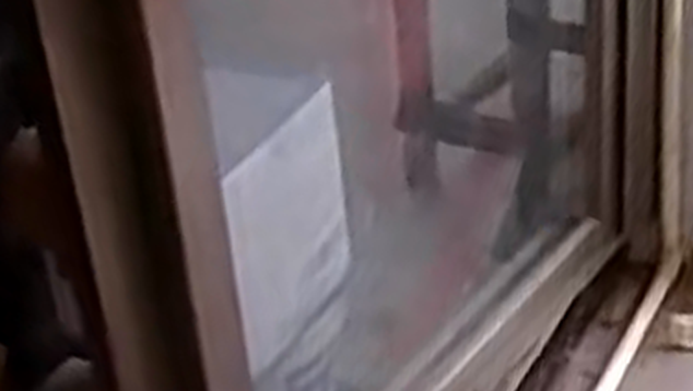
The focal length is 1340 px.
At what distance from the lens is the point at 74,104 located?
34.03 inches

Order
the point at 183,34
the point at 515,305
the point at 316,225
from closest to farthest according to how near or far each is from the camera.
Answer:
1. the point at 183,34
2. the point at 316,225
3. the point at 515,305

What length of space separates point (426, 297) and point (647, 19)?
400 mm

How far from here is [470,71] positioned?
1849mm

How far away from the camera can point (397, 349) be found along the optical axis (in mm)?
1460

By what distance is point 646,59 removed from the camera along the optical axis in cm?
144.8

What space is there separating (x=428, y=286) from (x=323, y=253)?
1.309 feet

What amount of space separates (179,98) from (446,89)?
0.979 metres

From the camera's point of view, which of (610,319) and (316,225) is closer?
(316,225)

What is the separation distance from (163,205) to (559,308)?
2.132 feet

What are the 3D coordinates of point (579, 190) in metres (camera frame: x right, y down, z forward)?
(0.268, -0.005, 1.529)

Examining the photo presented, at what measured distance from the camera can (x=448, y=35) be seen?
177.2cm

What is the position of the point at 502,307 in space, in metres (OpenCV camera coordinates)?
(0.162, 0.116, 1.391)

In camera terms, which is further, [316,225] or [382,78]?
[382,78]

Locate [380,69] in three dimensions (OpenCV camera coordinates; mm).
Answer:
(45, -164, 1742)

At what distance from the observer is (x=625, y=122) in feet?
4.828

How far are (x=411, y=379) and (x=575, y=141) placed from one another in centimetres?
36.7

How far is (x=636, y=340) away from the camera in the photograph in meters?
1.494

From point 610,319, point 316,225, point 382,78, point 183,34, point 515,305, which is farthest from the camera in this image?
point 382,78

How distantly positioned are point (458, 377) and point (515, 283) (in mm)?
152

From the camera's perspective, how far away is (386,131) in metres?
1.779

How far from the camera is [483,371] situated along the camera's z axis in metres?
1.332

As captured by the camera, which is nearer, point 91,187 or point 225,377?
point 91,187
